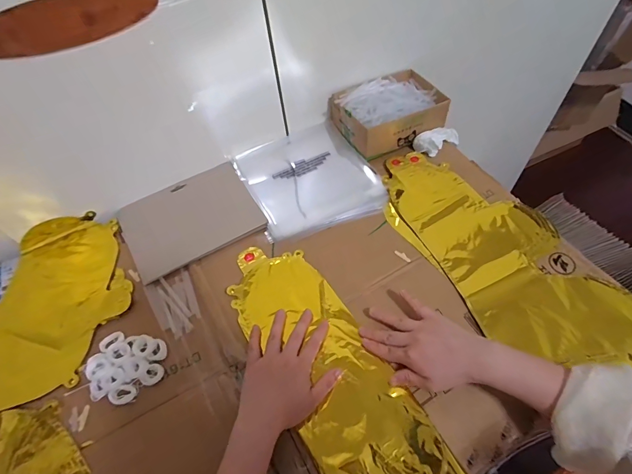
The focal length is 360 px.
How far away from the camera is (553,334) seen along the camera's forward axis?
44.3cm

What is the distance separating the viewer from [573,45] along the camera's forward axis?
994 mm

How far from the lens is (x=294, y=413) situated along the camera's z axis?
0.40 metres

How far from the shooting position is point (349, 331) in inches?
18.73

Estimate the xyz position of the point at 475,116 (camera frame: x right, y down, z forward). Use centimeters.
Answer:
(63.1, -47.0, 135.1)

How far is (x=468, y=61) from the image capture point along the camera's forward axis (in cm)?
126.8

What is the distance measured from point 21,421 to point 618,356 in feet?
2.39

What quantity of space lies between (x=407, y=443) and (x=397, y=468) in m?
0.03

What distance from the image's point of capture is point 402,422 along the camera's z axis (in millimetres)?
407

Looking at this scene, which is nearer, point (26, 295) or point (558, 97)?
point (26, 295)

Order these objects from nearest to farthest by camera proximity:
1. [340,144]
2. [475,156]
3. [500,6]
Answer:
[340,144] → [500,6] → [475,156]

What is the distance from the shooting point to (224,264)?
1.801ft

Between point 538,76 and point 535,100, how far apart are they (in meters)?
0.09

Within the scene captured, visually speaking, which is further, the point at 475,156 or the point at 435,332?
the point at 475,156

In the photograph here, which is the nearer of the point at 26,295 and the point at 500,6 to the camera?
the point at 26,295

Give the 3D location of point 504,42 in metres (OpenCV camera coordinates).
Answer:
(0.630, -0.647, 1.141)

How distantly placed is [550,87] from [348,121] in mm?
925

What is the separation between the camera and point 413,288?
507 millimetres

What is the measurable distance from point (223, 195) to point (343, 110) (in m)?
0.27

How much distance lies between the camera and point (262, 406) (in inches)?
15.75

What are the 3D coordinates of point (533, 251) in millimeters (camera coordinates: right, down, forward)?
(338, 23, 522)

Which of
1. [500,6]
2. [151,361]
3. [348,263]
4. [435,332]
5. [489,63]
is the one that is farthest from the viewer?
[489,63]

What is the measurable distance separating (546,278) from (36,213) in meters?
0.75
